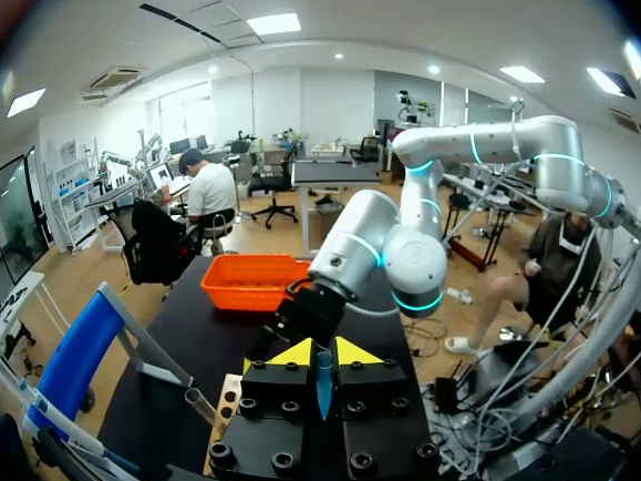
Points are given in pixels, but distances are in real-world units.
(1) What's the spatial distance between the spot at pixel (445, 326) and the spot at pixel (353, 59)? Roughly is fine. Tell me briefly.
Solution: Looks like 15 feet.
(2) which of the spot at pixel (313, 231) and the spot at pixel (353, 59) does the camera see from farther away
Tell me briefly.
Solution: Farther: the spot at pixel (353, 59)
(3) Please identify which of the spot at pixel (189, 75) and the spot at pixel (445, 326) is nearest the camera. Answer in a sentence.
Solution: It's the spot at pixel (445, 326).
